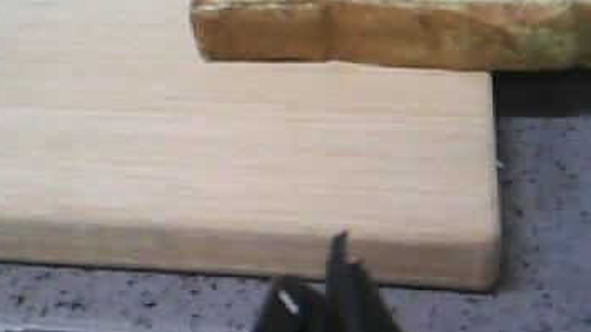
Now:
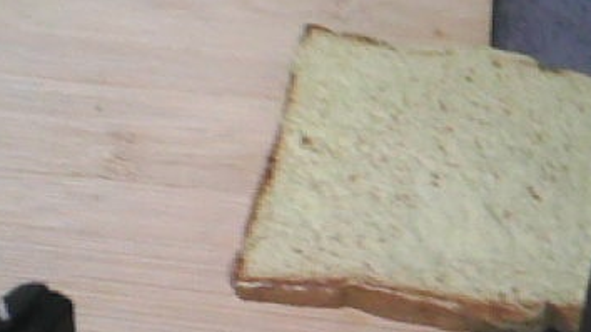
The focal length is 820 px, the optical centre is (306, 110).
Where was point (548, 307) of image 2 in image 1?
[575, 8]
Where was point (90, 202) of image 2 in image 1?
[39, 7]
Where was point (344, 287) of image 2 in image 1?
[327, 5]
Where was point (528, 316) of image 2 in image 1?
[552, 12]
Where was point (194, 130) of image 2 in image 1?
out of view
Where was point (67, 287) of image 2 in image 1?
out of view
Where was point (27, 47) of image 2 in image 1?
out of view
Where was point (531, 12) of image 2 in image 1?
out of view
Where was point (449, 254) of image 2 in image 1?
out of view
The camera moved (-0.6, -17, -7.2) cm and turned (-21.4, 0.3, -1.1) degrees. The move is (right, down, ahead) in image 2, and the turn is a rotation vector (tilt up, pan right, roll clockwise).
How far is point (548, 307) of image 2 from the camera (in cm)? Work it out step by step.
Match in image 1: (575, 8)
Lens distortion: small
With the camera's turn undone = (575, 8) rotated by (21.4, -0.3, 1.1) degrees = (610, -328)
Parallax in y = -328 − 307 = -635 px
Pixels from centre = -328 − 110 = -438 px
Depth = (focal length × move down − pixels from centre × move ahead) / parallax = (820 × (-17) − (-438) × (-7.2)) / (-635) = (-13940 − 3153.6) / (-635) = -17093.6 / (-635) = 26.9 cm
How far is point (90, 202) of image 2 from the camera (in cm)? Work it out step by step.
Match in image 1: (39, 7)
Lens distortion: small
With the camera's turn undone = (39, 7) rotated by (21.4, -0.3, 1.1) degrees = (4, -343)
Parallax in y = -343 − 202 = -545 px
Pixels from centre = -343 − 110 = -453 px
Depth = (focal length × move down − pixels from centre × move ahead) / parallax = (820 × (-17) − (-453) × (-7.2)) / (-545) = (-13940 − 3261.6) / (-545) = -17201.6 / (-545) = 31.6 cm
